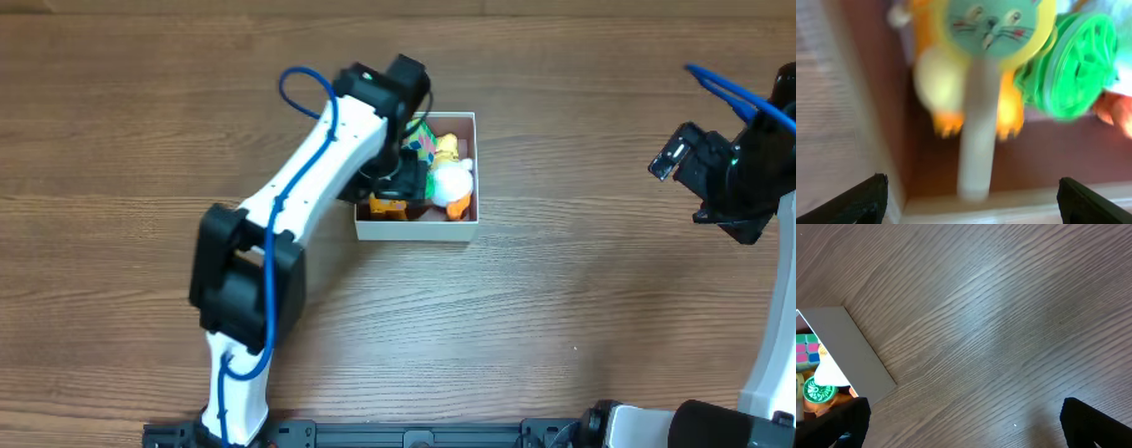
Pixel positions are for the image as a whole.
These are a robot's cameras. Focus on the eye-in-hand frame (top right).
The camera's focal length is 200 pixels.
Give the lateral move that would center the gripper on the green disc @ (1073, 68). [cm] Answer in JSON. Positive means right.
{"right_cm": 4.7}
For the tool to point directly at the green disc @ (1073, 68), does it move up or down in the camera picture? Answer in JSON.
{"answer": "up"}
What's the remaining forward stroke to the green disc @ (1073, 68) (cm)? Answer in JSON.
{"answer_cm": 2.2}
